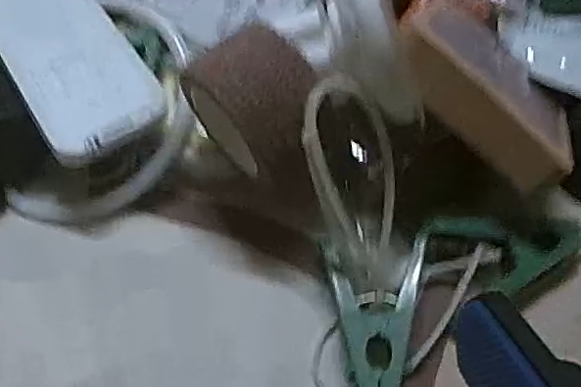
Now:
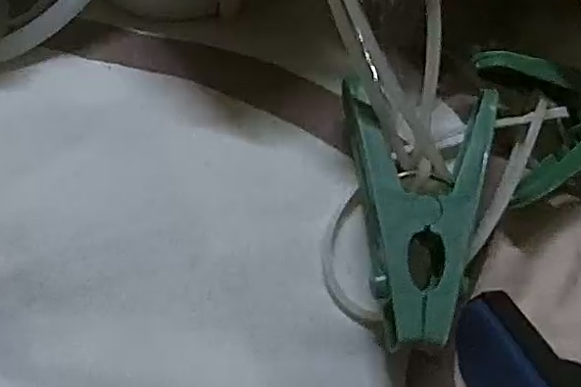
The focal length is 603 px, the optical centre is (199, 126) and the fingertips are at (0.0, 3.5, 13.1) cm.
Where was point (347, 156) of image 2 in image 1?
[329, 292]
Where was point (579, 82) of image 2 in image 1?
[513, 234]
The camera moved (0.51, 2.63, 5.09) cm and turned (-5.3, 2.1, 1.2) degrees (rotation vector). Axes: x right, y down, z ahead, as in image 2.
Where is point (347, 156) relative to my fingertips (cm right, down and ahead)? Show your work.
In image 1: (329, 292)
Lens distortion: too large to triangulate
Depth ≈ 11.4 cm
Right of the camera = (x − centre x) × depth ÷ focal length = (347 − 199) × 11.4 ÷ 603 = 2.8 cm
Down from the camera = (y − centre y) × depth ÷ focal length = (156 − 126) × 11.4 ÷ 603 = 0.6 cm
Offset = (right, down, depth) − fingertips = (2.8, 0.6, 11.4) − (0.0, 3.5, 13.1) = (2.8, -2.9, -1.7) cm
Between the fingers? no
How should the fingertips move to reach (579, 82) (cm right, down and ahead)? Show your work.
In image 1: (513, 234)
Lens distortion: too large to triangulate
Depth ≈ 11.2 cm
Right of the camera ≈ 8.3 cm
Down from the camera ≈ -1.0 cm
Offset = (right, down, depth) − fingertips = (8.3, -1.0, 11.2) − (0.0, 3.5, 13.1) = (8.3, -4.5, -1.9) cm
Between the fingers? no
